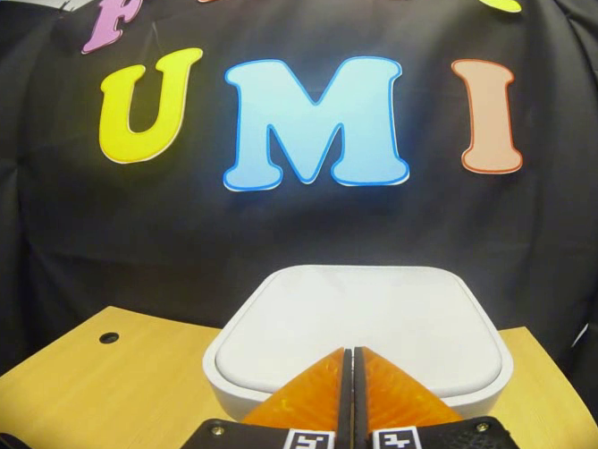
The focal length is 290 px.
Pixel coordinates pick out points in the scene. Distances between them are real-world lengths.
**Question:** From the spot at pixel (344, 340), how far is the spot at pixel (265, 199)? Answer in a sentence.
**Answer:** The actual distance between the spot at pixel (344, 340) and the spot at pixel (265, 199) is close to 395 mm.

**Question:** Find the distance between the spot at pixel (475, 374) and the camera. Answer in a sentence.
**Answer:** In this image, the depth of the spot at pixel (475, 374) is roughly 118 mm.

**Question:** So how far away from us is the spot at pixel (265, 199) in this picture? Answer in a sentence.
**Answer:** The z-distance from the camera to the spot at pixel (265, 199) is 534 mm.

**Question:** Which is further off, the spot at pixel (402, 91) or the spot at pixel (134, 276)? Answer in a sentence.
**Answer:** Of the spot at pixel (402, 91) and the spot at pixel (134, 276), the one sitting further away is the spot at pixel (134, 276).

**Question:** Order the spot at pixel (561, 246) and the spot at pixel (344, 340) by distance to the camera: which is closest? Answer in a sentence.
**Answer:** For the spot at pixel (561, 246) versus the spot at pixel (344, 340), closer to the camera is the spot at pixel (344, 340).

